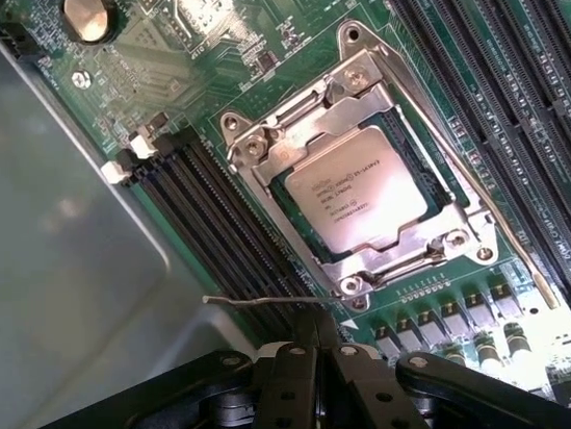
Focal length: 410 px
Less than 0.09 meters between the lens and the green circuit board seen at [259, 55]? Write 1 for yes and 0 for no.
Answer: 0
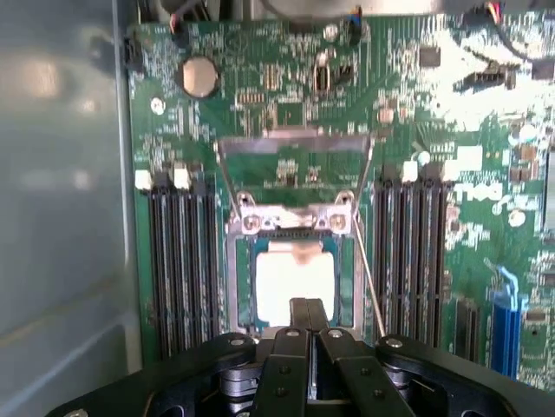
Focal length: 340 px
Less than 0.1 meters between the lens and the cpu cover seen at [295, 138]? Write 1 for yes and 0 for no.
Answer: 0
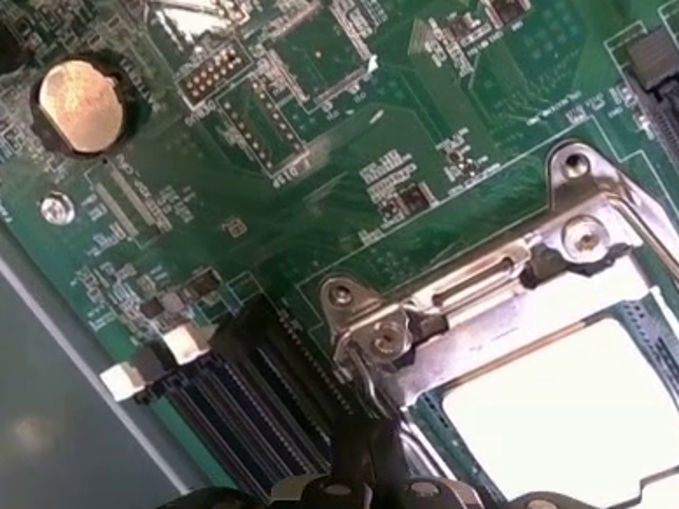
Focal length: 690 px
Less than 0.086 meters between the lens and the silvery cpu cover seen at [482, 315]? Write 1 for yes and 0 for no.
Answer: 0
